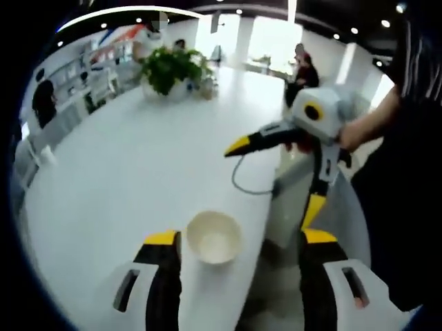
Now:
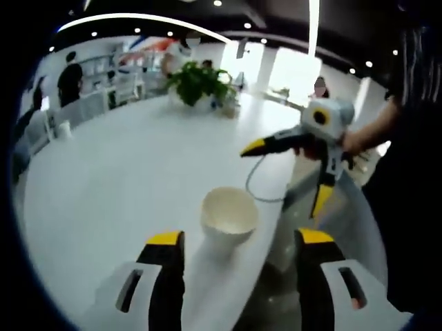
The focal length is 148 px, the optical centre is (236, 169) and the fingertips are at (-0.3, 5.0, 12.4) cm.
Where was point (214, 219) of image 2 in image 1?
[198, 249]
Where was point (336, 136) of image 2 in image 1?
[332, 134]
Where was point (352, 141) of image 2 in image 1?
[350, 136]
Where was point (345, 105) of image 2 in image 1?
[344, 97]
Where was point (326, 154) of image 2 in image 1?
[319, 152]
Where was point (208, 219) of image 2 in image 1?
[194, 248]
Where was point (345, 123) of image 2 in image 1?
[343, 119]
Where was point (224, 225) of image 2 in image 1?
[208, 255]
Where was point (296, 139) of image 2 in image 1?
[285, 135]
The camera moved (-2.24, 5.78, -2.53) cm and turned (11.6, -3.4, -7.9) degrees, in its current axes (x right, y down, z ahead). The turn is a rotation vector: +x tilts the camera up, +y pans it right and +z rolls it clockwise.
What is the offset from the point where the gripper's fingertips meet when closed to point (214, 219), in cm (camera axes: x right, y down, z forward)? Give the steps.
Match in image 1: (198, 249)
Lens distortion: too large to triangulate
Estimated depth ≈ 16.6 cm
Right of the camera ≈ -2.7 cm
Down from the camera ≈ 5.9 cm
Offset = (right, down, depth) − fingertips = (-2.7, 5.9, 16.6) − (-0.3, 5.0, 12.4) = (-2.4, 0.9, 4.2) cm
Between the fingers? no
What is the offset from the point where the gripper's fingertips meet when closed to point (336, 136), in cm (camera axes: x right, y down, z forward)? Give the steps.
Match in image 1: (332, 134)
Lens distortion: too large to triangulate
Estimated depth ≈ 18.5 cm
Right of the camera ≈ 15.4 cm
Down from the camera ≈ -5.2 cm
Offset = (right, down, depth) − fingertips = (15.4, -5.2, 18.5) − (-0.3, 5.0, 12.4) = (15.7, -10.2, 6.1) cm
Between the fingers? no
